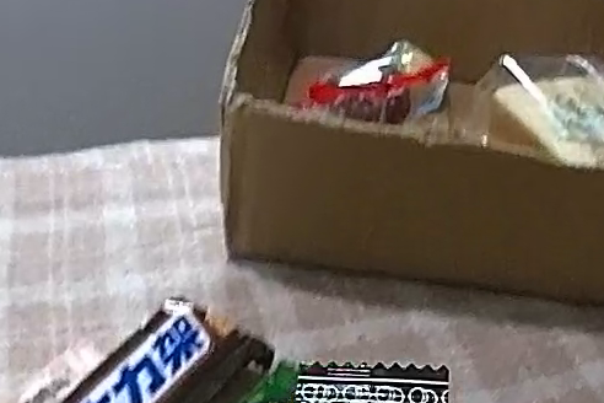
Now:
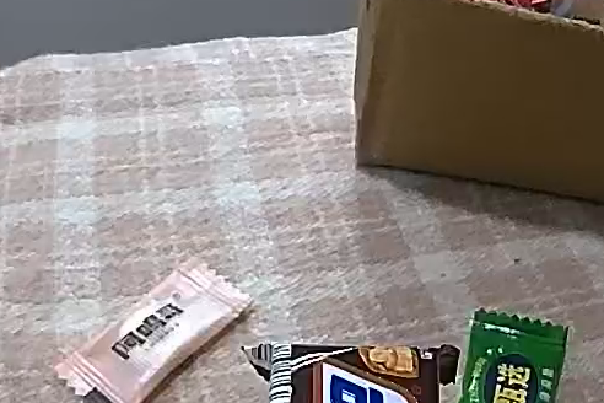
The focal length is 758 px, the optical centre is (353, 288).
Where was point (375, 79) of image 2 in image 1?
[234, 186]
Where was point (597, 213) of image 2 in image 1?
[442, 292]
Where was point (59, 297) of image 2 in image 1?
out of view
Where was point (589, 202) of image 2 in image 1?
[437, 283]
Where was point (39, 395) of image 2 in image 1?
out of view
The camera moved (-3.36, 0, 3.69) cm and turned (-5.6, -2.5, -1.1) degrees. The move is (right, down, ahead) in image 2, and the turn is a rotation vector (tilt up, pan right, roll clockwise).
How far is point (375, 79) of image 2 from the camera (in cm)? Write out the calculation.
Same point in image 1: (234, 186)
Lens distortion: small
With the camera's turn undone = (234, 186) rotated by (5.6, 2.5, 1.1) degrees = (269, 108)
Disparity in x = 269 − 375 = -106 px
Pixels from centre = 269 − 353 = -84 px
Depth = (focal length × move right − pixels from centre × move ahead) ÷ disparity = (758 × (-3.36) − (-84) × 3.69) ÷ (-106) = (-2546.88 − (-309.96)) ÷ (-106) = -2236.92 ÷ (-106) = 21.1 cm
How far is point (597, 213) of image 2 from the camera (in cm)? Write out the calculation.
Same point in image 1: (442, 292)
Lens distortion: too large to triangulate
Depth by eye ≈ 23.2 cm
